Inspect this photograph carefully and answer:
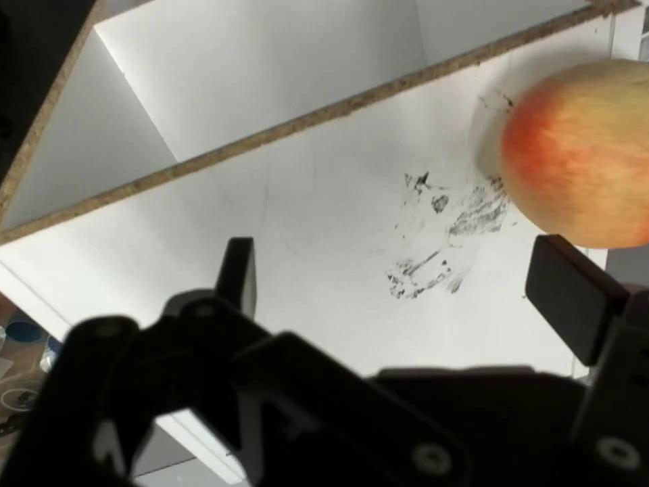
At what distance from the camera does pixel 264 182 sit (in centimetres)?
22.7

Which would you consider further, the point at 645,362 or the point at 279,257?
the point at 279,257

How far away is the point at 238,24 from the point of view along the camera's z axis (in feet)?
1.451

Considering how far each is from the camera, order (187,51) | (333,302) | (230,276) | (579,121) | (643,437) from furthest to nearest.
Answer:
(187,51), (333,302), (579,121), (230,276), (643,437)

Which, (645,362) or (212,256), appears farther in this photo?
(212,256)

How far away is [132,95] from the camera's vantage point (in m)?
0.455

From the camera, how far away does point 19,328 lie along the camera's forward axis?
1009 millimetres

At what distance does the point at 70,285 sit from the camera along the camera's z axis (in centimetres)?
24.4

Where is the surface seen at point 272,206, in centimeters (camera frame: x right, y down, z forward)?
(-2.5, -1.8, 23.7)

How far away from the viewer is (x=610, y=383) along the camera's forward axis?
0.082m

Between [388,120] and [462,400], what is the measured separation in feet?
0.502

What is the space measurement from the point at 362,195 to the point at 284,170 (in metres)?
0.042

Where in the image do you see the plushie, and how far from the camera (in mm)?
(617, 152), 192 mm

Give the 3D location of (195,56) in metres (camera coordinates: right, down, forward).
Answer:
(-0.119, -0.172, 0.453)

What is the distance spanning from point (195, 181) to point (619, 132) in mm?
172

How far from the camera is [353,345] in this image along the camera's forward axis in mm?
318

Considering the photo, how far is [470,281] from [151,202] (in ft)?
0.607

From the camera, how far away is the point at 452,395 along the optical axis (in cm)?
9.0
